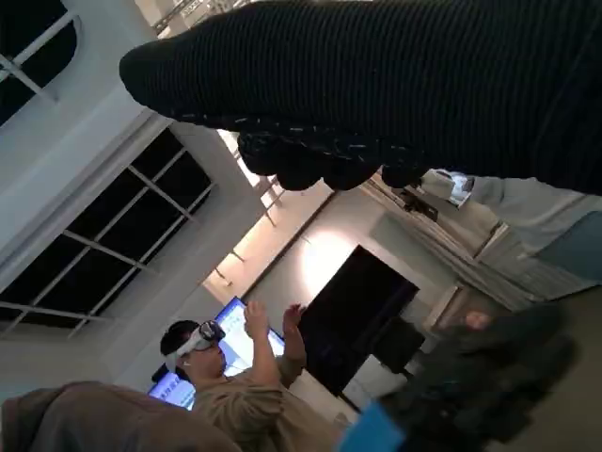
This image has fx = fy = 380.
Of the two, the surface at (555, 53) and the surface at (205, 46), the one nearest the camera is the surface at (555, 53).
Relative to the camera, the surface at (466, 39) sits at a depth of 5.6cm.
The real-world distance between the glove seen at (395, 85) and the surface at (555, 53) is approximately 2.2cm.
